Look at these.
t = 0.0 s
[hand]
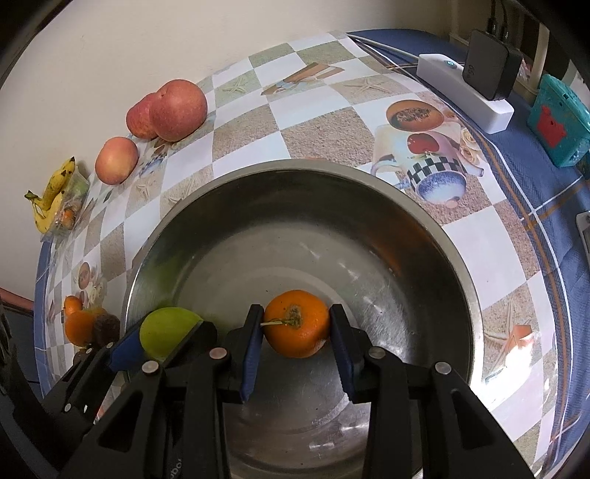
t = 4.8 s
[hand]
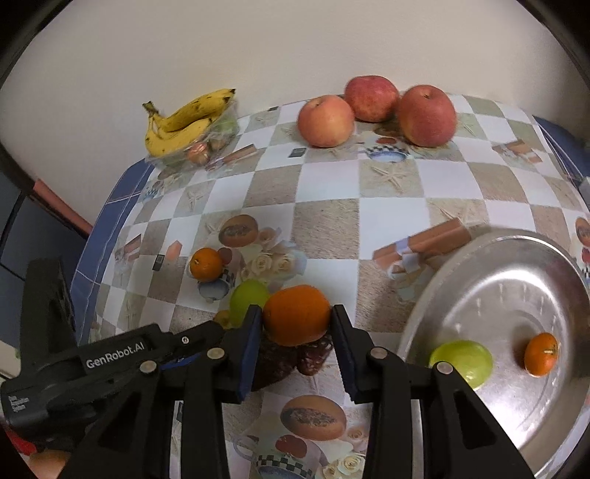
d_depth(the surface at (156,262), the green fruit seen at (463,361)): 184 millimetres
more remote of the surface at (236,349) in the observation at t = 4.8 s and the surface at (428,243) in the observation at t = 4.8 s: The surface at (428,243) in the observation at t = 4.8 s
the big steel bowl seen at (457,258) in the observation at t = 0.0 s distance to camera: 89 millimetres
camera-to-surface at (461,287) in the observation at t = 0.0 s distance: 86 millimetres
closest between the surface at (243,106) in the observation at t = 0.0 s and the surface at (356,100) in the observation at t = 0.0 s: The surface at (356,100) in the observation at t = 0.0 s
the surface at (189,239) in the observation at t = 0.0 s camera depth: 160 millimetres
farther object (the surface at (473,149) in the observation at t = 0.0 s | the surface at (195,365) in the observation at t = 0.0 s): The surface at (473,149) in the observation at t = 0.0 s
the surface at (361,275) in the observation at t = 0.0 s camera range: 133 millimetres
